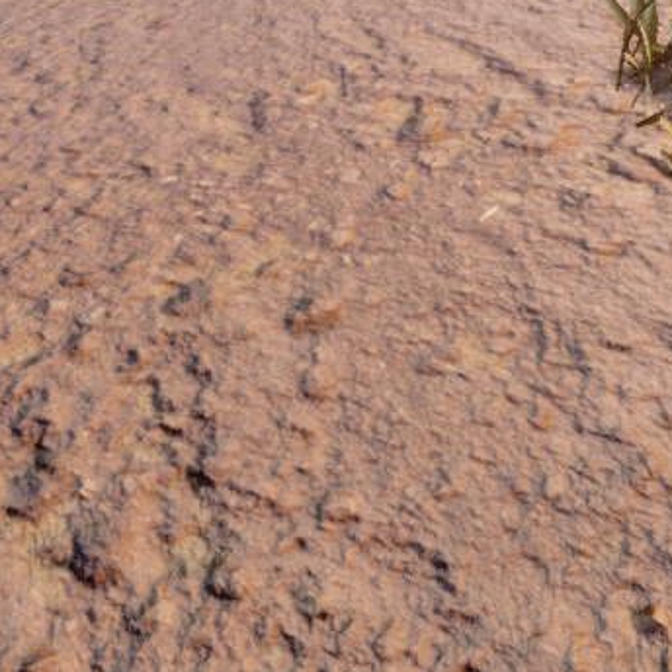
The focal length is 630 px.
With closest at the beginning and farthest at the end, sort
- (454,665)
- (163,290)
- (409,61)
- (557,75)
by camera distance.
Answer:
(454,665) < (163,290) < (557,75) < (409,61)

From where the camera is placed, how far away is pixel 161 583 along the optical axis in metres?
2.37

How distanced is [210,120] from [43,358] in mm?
2629

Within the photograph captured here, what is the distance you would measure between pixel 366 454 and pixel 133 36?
5728 millimetres

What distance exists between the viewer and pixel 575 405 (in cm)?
283

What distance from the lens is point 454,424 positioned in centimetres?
278

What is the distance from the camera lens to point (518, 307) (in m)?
3.24

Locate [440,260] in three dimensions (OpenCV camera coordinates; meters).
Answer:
(0.55, -0.40, 3.52)

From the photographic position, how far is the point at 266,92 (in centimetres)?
525

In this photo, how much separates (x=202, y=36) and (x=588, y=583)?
605 centimetres

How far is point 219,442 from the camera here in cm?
275

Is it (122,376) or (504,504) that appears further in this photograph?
(122,376)

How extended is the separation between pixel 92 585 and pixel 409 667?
4.11 feet

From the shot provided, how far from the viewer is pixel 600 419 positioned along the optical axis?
9.12 ft

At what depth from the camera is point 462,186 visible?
160 inches

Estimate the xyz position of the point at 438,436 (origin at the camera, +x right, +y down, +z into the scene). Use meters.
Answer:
(0.43, 0.44, 2.75)

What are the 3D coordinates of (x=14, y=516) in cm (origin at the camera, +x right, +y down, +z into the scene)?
(-139, 78, 254)

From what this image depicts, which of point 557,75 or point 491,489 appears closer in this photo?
point 491,489

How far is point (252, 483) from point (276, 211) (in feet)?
6.28

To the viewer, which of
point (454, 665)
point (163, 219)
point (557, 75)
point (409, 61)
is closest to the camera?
point (454, 665)

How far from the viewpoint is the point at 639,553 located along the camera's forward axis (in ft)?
7.89

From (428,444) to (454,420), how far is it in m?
0.17

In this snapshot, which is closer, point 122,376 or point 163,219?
point 122,376
